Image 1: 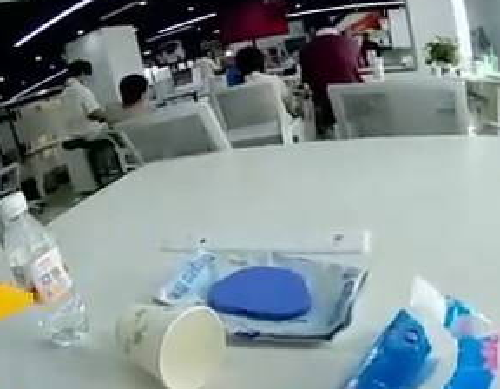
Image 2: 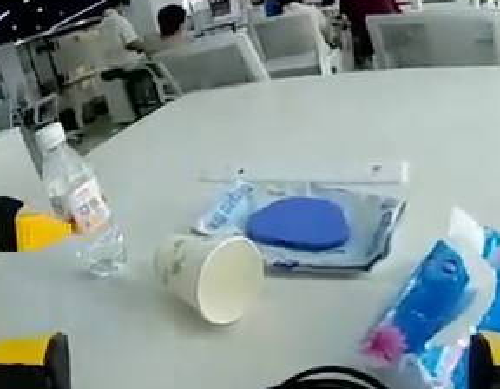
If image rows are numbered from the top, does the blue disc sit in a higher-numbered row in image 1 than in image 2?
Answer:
yes
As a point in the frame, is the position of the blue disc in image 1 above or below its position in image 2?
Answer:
below
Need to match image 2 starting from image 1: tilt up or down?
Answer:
down
